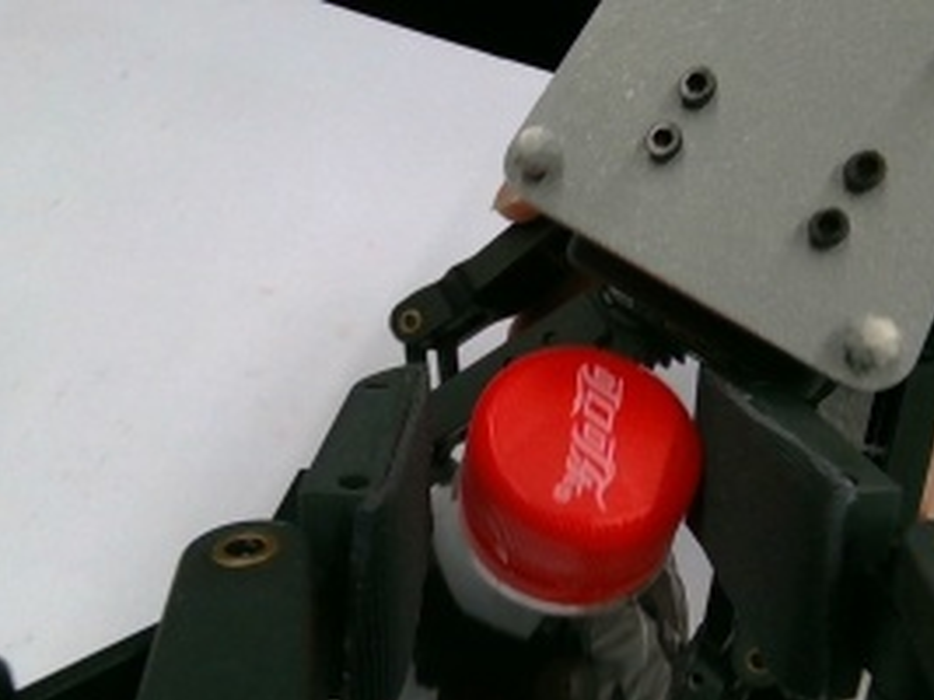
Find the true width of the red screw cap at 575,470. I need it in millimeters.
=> about 27 millimeters
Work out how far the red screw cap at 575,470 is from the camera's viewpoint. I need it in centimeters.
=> about 9.2 centimeters
